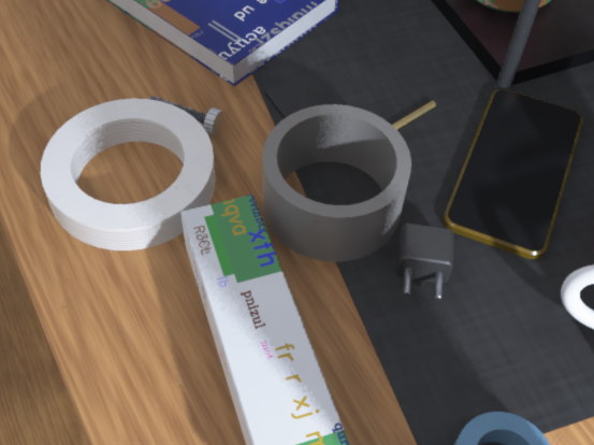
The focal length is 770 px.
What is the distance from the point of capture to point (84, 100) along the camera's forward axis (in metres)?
0.58

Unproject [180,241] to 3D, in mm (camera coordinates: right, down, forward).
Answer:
(-76, 12, 504)

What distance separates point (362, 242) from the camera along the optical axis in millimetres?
486

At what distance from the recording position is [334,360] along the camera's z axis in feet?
1.50

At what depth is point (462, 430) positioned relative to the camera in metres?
0.41

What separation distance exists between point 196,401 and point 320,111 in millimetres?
203

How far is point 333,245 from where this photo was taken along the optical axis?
482 millimetres

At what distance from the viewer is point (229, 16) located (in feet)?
1.98

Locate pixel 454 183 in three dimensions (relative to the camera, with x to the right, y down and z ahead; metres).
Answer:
(0.110, -0.027, 0.540)

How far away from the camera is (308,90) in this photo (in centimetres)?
58.5

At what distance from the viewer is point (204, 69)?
60.1 cm

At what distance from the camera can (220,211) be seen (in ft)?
1.55

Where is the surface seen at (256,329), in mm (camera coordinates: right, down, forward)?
(-23, 59, 425)
